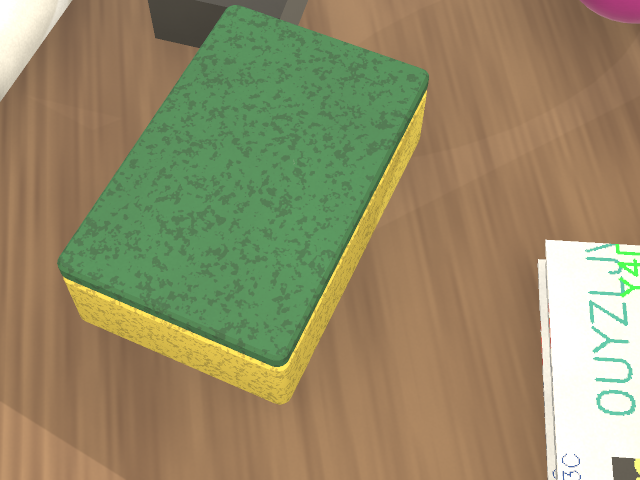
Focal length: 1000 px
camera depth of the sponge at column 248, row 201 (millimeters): 274
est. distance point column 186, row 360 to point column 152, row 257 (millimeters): 33
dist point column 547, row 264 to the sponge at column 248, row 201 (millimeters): 87
